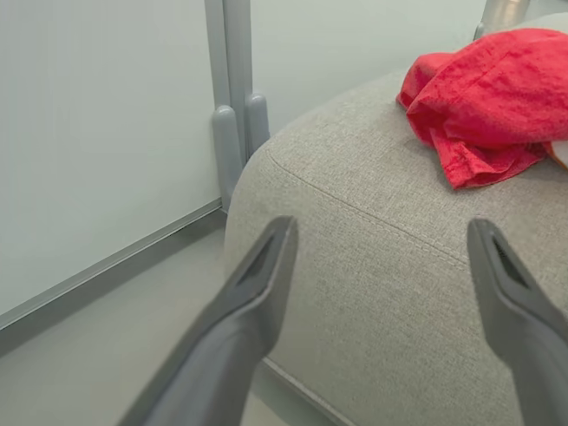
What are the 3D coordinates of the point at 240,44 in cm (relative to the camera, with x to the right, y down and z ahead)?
(-5.9, -24.5, 63.6)

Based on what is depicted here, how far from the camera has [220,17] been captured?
594 millimetres

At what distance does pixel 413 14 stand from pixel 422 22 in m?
0.060

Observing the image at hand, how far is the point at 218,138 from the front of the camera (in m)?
0.674

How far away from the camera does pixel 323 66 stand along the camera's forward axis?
785mm

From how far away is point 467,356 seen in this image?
0.869ft

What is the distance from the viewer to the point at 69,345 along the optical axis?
24.18 inches

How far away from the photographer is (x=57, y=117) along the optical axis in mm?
504

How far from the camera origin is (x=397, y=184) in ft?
1.048

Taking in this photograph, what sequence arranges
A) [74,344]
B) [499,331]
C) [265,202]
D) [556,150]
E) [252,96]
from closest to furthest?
[499,331] → [556,150] → [265,202] → [74,344] → [252,96]

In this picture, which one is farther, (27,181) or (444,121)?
(27,181)

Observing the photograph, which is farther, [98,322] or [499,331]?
[98,322]

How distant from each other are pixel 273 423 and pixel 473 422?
0.299 metres

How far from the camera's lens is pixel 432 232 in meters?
0.289

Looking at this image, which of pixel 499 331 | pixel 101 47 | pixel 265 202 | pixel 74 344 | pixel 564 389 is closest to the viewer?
pixel 564 389

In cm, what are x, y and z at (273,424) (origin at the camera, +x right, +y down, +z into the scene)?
(-1.0, 25.2, 51.8)

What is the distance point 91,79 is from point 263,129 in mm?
285

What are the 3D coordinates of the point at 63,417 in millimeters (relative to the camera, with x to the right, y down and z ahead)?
(-247, 234, 537)

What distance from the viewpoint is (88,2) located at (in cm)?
47.2

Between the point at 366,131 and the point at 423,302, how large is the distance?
0.163 m

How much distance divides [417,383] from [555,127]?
0.209m

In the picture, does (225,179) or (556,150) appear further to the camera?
(225,179)

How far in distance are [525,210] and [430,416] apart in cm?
17.0
